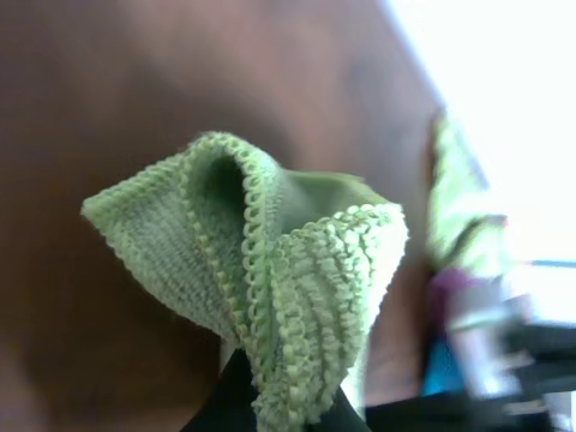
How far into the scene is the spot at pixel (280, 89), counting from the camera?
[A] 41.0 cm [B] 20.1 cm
[B] 20.1 cm

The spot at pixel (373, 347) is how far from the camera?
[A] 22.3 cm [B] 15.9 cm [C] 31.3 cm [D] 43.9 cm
[C] 31.3 cm

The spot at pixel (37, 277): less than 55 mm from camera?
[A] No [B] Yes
[A] No

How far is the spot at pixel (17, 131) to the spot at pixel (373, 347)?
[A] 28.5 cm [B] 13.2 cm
[A] 28.5 cm

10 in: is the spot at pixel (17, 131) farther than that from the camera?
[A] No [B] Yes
[A] No

